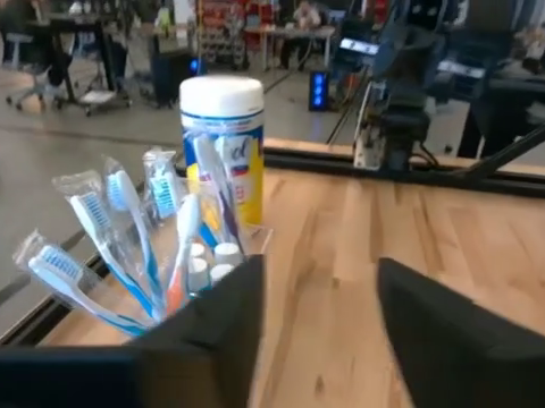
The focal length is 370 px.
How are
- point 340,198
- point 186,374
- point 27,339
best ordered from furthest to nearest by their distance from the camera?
point 340,198, point 27,339, point 186,374

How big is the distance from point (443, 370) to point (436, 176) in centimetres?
68.8

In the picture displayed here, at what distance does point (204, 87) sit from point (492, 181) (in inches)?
21.92

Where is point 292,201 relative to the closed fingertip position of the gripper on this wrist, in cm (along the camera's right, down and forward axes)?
(2.1, -2.5, 53.9)

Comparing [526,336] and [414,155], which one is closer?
[526,336]

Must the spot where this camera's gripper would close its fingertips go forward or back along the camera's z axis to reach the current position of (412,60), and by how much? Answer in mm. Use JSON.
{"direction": "forward", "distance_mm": 333}

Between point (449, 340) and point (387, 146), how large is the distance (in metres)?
0.657

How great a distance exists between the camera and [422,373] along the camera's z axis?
7.6 centimetres

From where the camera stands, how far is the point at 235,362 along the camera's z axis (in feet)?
0.235

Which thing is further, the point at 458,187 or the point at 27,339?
the point at 458,187

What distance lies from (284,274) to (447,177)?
405 mm

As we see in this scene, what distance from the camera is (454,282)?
0.462 meters

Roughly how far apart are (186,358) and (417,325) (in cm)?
5.2

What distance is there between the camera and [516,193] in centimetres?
66.8

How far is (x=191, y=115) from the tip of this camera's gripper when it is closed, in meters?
0.378

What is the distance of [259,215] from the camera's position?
1.759 feet

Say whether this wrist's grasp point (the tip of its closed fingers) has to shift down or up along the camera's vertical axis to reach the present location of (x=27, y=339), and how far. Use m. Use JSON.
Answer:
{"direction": "down", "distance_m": 0.119}

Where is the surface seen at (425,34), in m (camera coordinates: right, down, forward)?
(0.187, -0.207, 0.440)

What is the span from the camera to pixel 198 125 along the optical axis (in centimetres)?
44.6

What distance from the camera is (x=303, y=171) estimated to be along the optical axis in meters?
0.752

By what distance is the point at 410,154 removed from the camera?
0.688 m

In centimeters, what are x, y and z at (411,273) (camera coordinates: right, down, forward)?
(3.5, 1.7, 9.0)

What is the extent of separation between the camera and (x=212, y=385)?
58 mm

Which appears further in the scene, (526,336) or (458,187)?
(458,187)

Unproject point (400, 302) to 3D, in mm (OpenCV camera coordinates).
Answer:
(30, 23, 86)

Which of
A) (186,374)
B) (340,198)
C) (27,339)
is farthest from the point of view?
(340,198)

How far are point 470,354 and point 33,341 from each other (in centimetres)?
44.6
